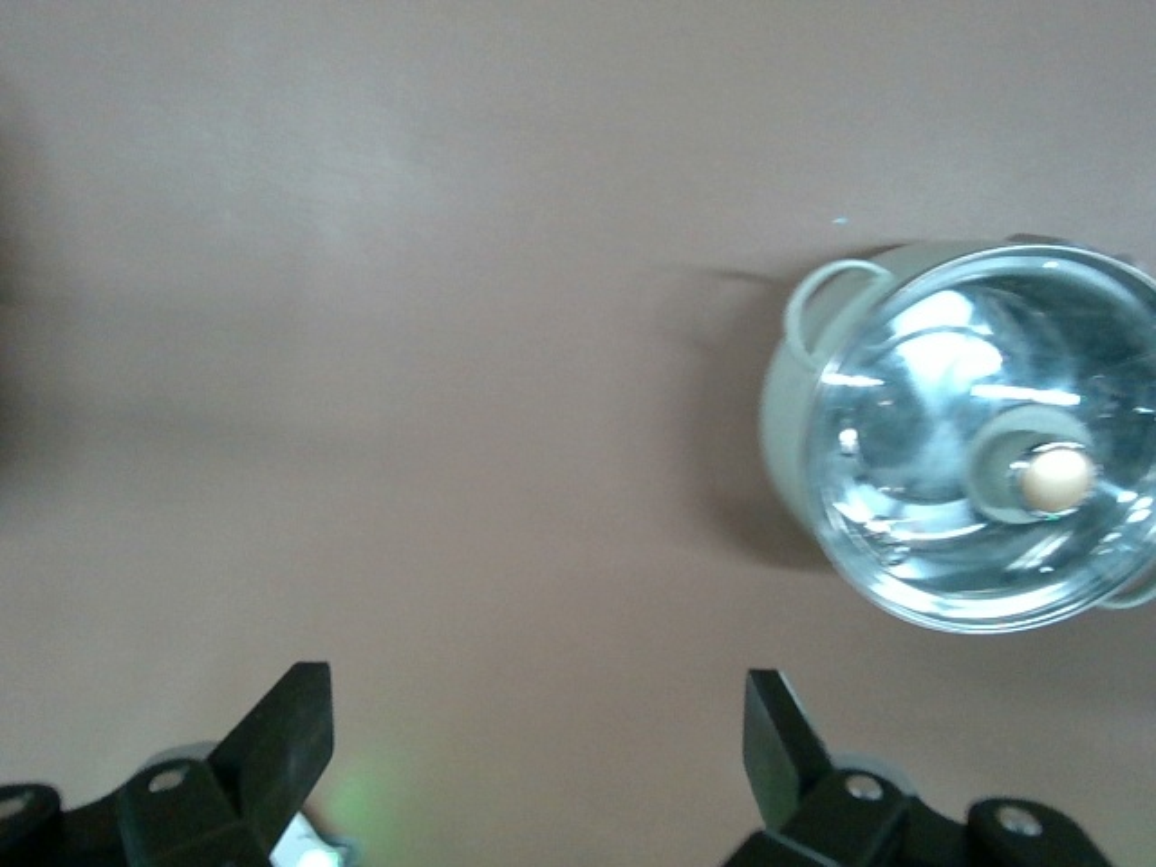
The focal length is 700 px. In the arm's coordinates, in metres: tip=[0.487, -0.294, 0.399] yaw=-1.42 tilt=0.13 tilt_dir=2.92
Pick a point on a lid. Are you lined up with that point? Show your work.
Lid: pixel (981, 452)
Spot straight below the gripper: (594, 414)
Offset right in the picture ≈ 0.218 m
Offset up in the picture ≈ 0.006 m, ignoring height (the point only appears below the landing spot because of the viewpoint)
Picture right, in the arm's axes = (cos(yaw), sin(yaw)) = (cos(-1.42), sin(-1.42)) = (0.150, -0.989)
Picture up, in the arm's axes = (-sin(yaw), cos(yaw)) = (0.989, 0.150)
Move = offset right × picture right + offset up × picture up = 0.218 × (0.150, -0.989) + 0.006 × (0.989, 0.150) = (0.039, -0.215) m
Target = tip + move = (0.487, -0.294) + (0.039, -0.215) = (0.526, -0.509) m
Length of the move = √(0.039² + (-0.215)²) = 0.219 m
Lined up (within 0.02 m)? 0.219 ≥ 0.02, so no
